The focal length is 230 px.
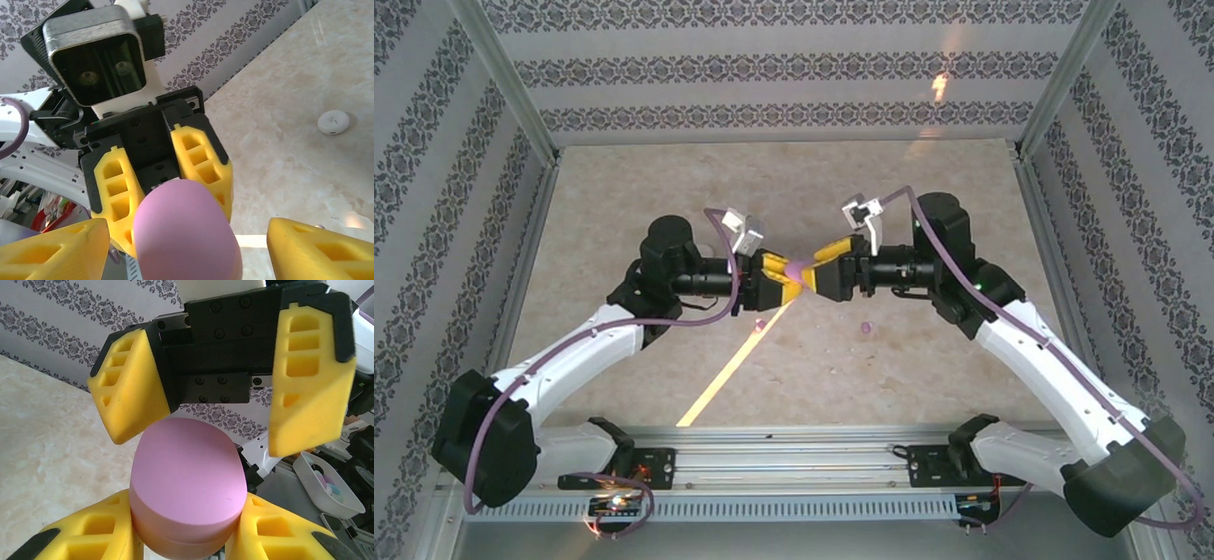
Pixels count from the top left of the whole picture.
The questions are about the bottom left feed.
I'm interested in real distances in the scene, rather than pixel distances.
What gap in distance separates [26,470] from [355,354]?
457 millimetres

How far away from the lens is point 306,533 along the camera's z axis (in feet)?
0.204

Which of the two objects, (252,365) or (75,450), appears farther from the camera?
(75,450)

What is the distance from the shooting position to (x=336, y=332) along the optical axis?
8.4 cm

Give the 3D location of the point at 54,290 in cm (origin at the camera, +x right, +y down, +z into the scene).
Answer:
(-33.4, -34.2, 58.8)

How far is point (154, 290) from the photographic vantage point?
22.81 inches

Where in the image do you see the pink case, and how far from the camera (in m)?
[187, 490], 0.071 m

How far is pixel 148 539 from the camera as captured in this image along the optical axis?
71 millimetres

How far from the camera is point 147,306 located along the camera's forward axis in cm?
60.1

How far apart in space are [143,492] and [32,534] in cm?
34.1

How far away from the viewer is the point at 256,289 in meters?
0.123

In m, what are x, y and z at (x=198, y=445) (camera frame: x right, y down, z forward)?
(0.006, 0.009, 0.087)

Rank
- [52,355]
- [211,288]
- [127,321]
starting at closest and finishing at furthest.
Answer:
[211,288], [127,321], [52,355]

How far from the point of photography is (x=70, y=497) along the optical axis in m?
0.381

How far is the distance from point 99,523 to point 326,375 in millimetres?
88

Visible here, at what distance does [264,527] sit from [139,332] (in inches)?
4.45

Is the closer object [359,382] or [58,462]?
[359,382]

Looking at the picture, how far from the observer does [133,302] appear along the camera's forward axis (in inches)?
23.44
